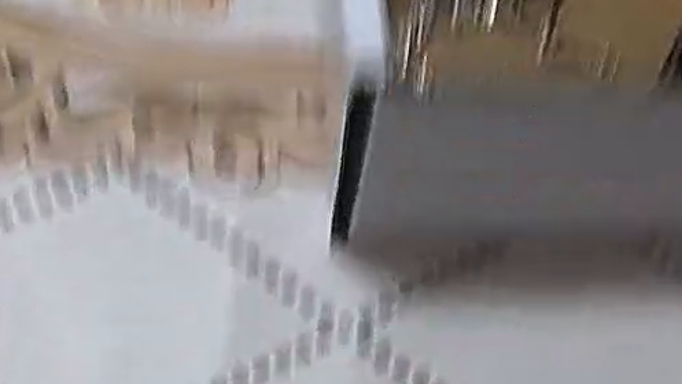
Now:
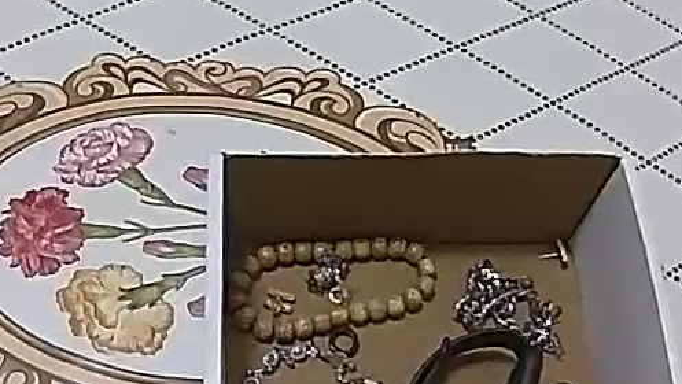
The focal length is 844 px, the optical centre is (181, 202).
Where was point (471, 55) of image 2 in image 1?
out of view
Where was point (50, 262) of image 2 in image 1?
out of view
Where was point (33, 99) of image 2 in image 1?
out of view
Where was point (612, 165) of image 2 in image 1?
out of view
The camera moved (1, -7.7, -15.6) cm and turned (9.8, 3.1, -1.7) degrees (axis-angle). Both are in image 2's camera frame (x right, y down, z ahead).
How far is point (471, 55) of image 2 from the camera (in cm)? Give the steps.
Same point in image 1: out of view, so can't triangulate
Estimated depth ~ 45.3 cm
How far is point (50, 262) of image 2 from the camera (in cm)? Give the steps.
Same point in image 1: out of view, so can't triangulate
Estimated depth ~ 39.6 cm
